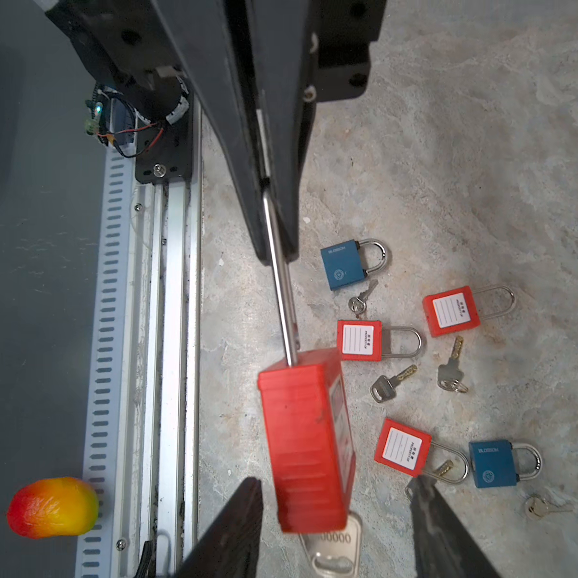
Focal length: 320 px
viewer distance to the padlock seen at (346,271) ... 35cm
L/R of the small key seen at (359,302) w.r.t. gripper ... right
gripper lateral delta to the blue lock seen at (490,454) ... right: 15cm
gripper advance to level with the blue lock seen at (490,454) ... 15cm
